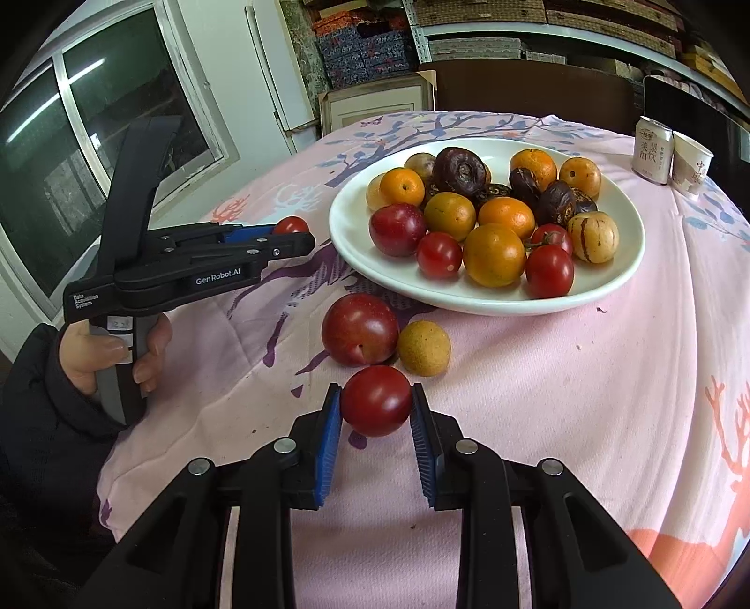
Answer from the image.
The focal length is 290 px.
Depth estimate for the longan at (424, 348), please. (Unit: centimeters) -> 13.6 cm
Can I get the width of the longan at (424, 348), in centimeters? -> 2.7 cm
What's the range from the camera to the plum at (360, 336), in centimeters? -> 14.3 cm
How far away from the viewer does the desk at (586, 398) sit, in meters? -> 0.114 m
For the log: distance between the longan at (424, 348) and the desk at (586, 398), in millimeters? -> 90 mm
